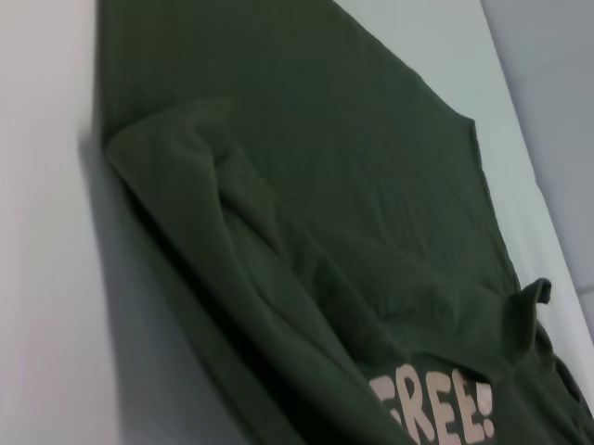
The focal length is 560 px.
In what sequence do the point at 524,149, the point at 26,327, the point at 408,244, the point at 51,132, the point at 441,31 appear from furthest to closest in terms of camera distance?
the point at 524,149
the point at 441,31
the point at 408,244
the point at 51,132
the point at 26,327

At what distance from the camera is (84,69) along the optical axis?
0.25m

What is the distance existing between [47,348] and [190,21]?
8.15 inches

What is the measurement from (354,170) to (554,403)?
13.04 inches

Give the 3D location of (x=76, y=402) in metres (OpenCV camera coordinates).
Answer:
(-0.074, 0.061, 0.197)

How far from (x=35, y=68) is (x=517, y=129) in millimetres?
874

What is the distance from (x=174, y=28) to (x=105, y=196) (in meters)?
0.12

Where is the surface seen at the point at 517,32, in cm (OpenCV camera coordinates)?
(40.2, -34.4, 101.4)

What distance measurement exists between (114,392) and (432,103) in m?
0.51

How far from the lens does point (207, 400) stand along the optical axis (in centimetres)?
24.1

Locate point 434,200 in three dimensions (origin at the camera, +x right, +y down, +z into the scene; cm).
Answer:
(13.3, -2.4, 52.4)

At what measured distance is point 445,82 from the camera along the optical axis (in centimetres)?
70.1

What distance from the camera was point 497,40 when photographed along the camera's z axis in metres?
1.03

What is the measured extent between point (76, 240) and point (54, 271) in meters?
0.01

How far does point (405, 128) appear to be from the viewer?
531 millimetres

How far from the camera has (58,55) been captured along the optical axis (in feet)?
0.79

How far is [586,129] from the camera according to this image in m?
0.92

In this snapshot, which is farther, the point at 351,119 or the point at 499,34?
the point at 499,34

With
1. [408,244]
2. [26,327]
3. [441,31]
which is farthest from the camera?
[441,31]

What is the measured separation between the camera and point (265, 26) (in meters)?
0.39

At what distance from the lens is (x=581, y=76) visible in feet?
3.07

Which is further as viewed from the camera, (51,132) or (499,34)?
(499,34)

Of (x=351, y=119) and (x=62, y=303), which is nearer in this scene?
(x=62, y=303)
